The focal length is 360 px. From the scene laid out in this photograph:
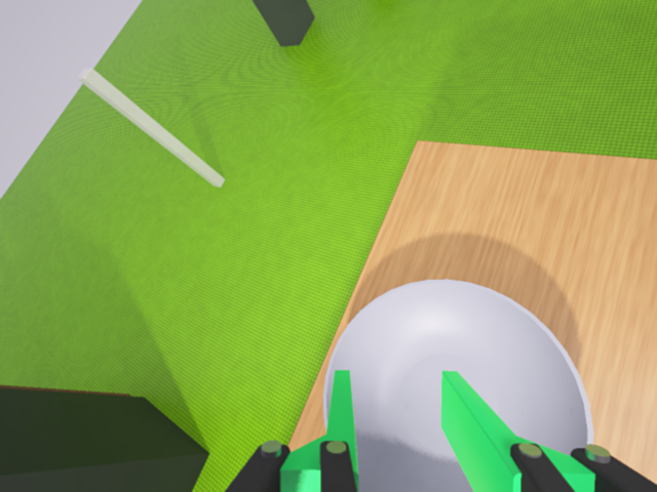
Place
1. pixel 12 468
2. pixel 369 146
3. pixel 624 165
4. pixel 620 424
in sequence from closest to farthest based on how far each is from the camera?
pixel 620 424, pixel 624 165, pixel 12 468, pixel 369 146

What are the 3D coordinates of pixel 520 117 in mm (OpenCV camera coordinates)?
(745, -499, 1382)

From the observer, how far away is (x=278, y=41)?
7.453 ft

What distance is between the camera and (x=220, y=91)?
2.413m

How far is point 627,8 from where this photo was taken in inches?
54.13

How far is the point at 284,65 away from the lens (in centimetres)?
221.3

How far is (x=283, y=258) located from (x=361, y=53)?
3.995ft

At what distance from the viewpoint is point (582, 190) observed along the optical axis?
1.072 ft

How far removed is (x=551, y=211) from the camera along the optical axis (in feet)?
1.085

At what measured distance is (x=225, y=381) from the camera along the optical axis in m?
1.469

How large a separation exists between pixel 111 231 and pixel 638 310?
2598 mm

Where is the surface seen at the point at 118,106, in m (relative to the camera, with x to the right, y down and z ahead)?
(-0.867, -0.579, 1.475)

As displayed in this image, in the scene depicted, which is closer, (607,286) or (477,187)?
(607,286)

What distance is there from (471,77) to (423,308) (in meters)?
1.568

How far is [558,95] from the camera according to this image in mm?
1351

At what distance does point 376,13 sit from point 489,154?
6.744 ft

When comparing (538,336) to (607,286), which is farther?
(607,286)

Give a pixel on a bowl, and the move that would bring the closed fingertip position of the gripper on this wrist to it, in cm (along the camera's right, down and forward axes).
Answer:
[409, 380], offset (4.7, 6.4, 18.7)
